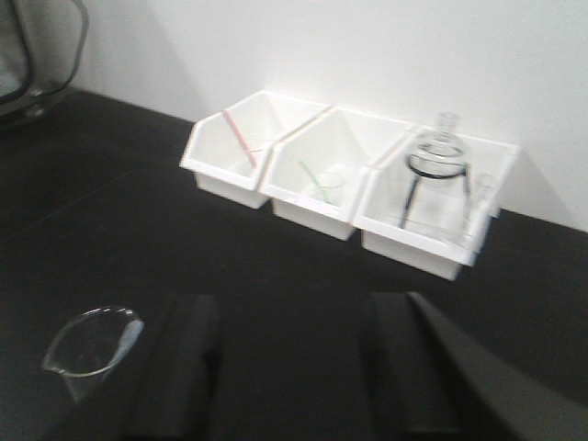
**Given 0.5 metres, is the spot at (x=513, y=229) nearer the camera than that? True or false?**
false

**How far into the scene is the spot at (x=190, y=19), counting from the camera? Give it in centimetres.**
89.3 centimetres

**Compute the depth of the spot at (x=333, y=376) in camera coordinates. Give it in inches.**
19.3 inches

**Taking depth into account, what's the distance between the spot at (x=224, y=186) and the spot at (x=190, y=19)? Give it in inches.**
14.7 inches

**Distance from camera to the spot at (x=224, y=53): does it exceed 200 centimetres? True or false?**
false

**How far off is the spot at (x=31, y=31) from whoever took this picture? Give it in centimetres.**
100.7 centimetres

